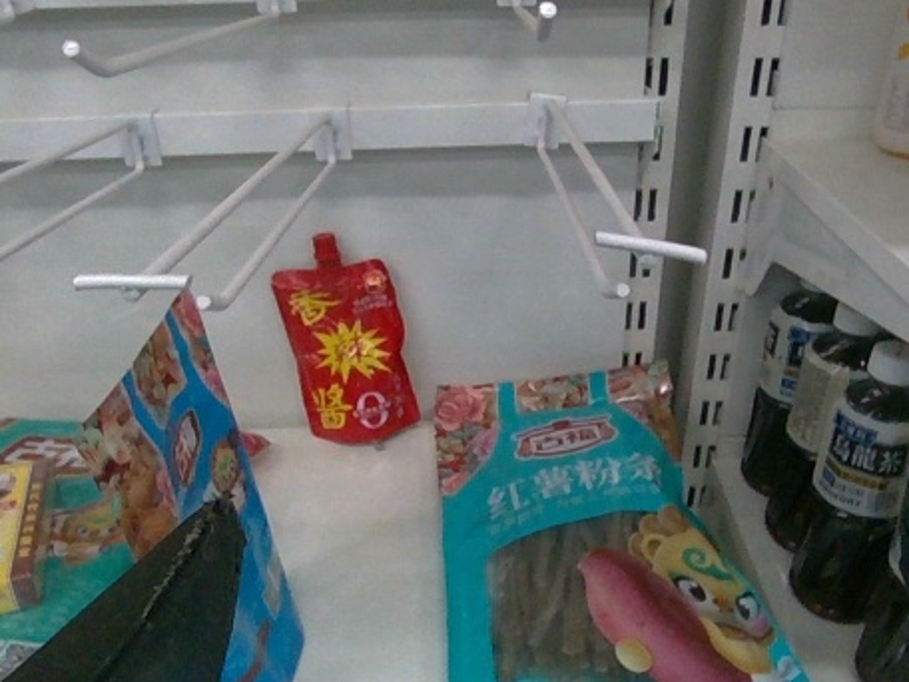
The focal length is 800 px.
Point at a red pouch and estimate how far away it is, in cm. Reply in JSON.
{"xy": [345, 328], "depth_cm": 63.9}
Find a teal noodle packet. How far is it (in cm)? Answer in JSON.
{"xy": [624, 673], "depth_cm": 41.8}
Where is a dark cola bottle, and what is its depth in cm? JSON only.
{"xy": [806, 312], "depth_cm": 61.2}
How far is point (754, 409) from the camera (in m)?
0.684
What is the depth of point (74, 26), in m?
0.517
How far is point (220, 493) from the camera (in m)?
0.424
